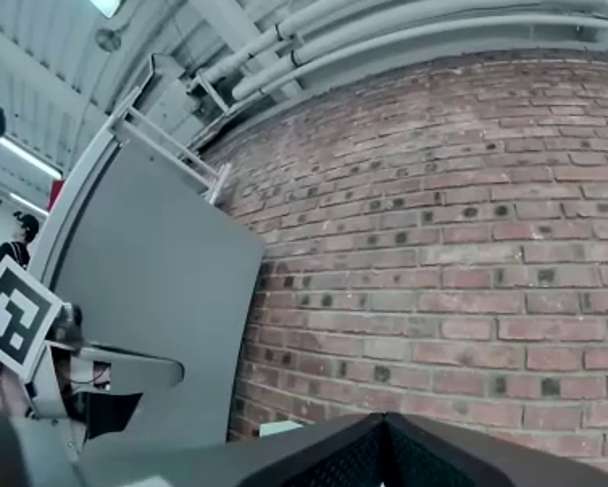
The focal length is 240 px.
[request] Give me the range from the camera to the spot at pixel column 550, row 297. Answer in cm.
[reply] 31.3 centimeters
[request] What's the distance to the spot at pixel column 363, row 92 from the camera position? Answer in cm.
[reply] 112.7 centimeters
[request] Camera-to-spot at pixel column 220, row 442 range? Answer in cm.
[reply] 57.0 centimeters
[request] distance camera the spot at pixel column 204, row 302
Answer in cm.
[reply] 64.2 centimeters
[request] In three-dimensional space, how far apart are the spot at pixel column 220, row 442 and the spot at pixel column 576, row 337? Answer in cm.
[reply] 92.6 centimeters
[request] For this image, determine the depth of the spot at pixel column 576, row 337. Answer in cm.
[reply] 24.4 centimeters
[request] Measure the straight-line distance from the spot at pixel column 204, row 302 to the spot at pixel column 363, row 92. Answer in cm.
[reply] 113.9 centimeters
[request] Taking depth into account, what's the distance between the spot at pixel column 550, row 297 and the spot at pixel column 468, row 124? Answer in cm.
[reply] 61.1 centimeters
